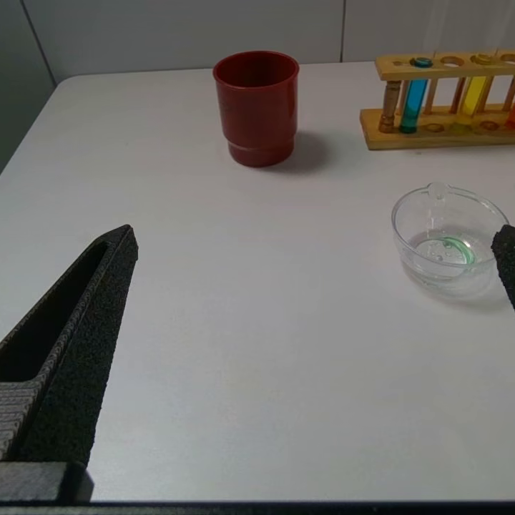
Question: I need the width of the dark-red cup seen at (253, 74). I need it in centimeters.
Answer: 7 cm

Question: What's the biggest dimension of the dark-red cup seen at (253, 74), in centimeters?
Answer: 12 cm

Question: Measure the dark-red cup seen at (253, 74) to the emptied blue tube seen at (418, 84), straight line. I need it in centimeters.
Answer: 17 cm

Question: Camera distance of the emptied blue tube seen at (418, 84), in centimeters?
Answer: 46 cm

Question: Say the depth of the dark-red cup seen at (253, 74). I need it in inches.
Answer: 19 in

